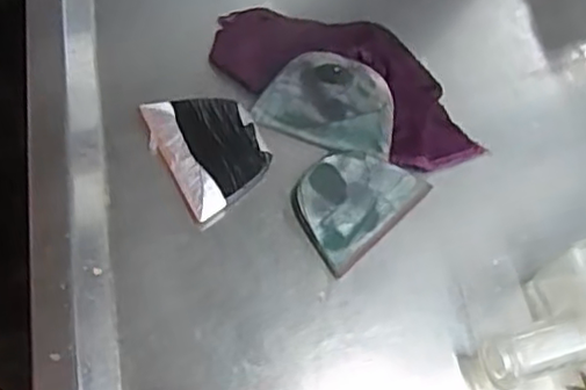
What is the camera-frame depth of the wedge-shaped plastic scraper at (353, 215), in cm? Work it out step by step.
Opposite edges: (329, 271), (426, 177)
True span parallel to the image plane ≈ 8.0 cm
Span in the image = √((426 − 329)² + (271 − 177)²) = 135 px
Focal length ≈ 720 px
Depth = focal length × true span ÷ span in the image = 720 × 8.0 ÷ 135 = 42.7 cm
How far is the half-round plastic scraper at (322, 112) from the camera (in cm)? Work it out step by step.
Opposite edges: (255, 100), (390, 155)
True span parallel to the image plane ≈ 9.0 cm
Span in the image = √((390 − 255)² + (155 − 100)²) = 146 px
Depth = focal length × true span ÷ span in the image = 720 × 9.0 ÷ 146 = 44.4 cm
